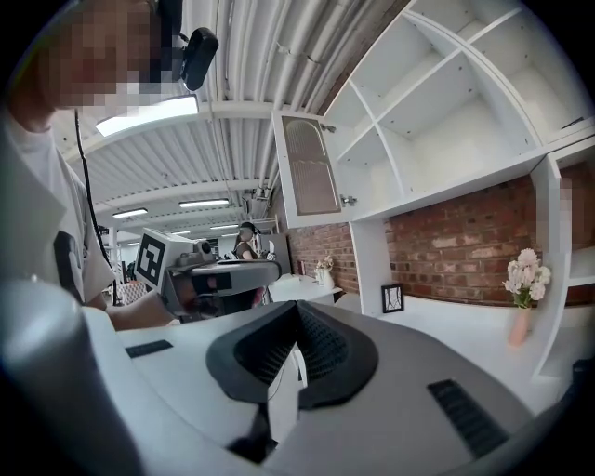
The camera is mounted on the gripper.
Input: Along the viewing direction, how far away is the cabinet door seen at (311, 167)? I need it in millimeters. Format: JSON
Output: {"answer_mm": 606}
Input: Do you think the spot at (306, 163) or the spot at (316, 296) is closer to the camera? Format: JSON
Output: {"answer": "spot at (306, 163)"}
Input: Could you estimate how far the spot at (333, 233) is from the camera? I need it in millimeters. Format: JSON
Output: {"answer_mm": 1317}
